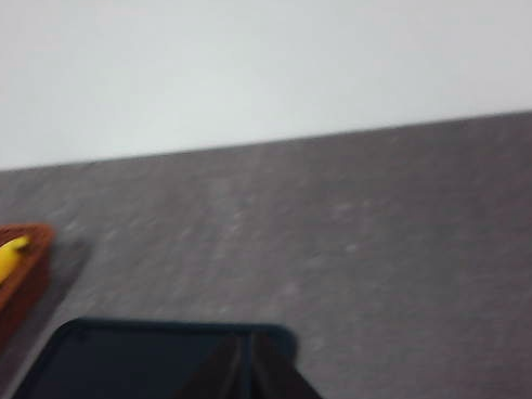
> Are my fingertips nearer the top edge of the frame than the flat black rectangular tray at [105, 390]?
Yes
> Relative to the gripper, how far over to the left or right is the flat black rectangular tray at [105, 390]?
12.9 centimeters to the left
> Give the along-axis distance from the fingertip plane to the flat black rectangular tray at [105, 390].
Approximately 27.1 centimeters
